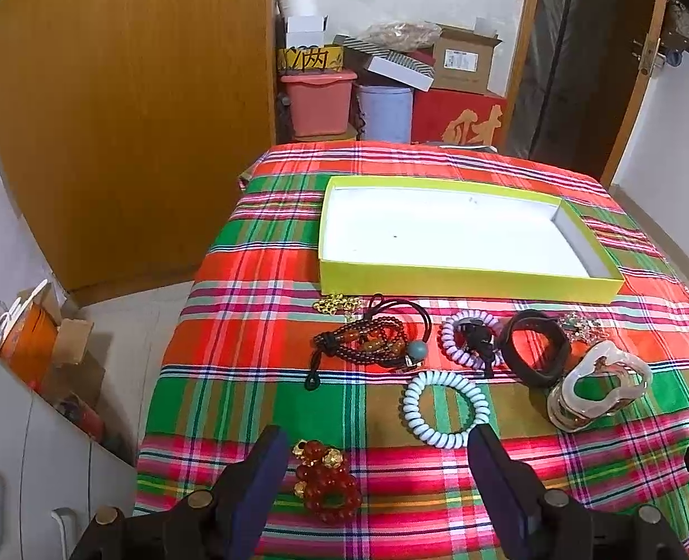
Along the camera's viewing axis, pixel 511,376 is 21.0 centimetres out.
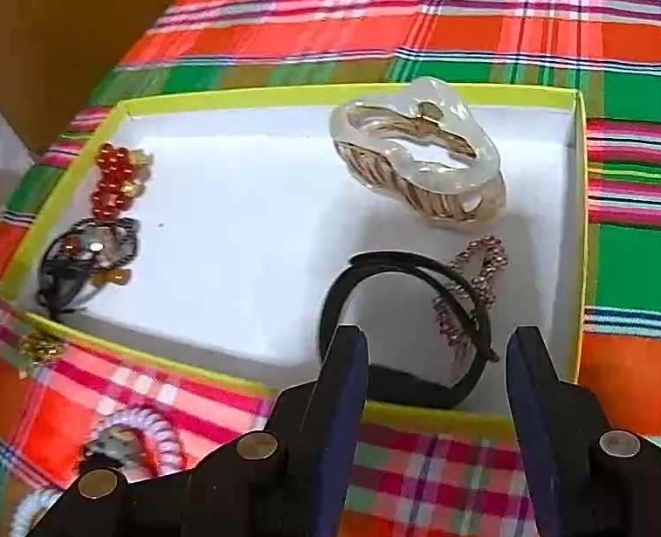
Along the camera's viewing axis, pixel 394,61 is 30.8 centimetres out.
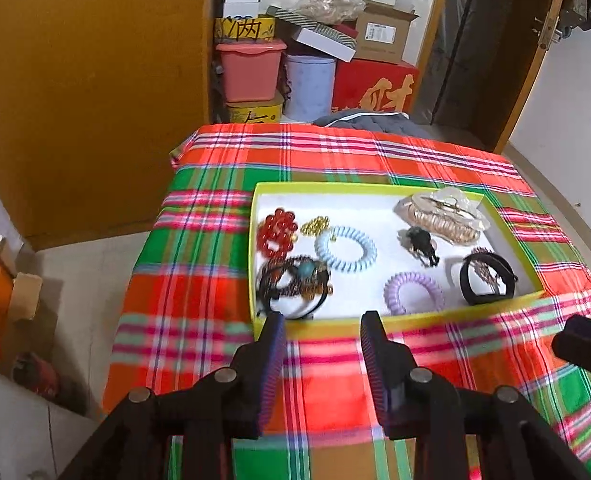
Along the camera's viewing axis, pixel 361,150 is 40.2 centimetres out.
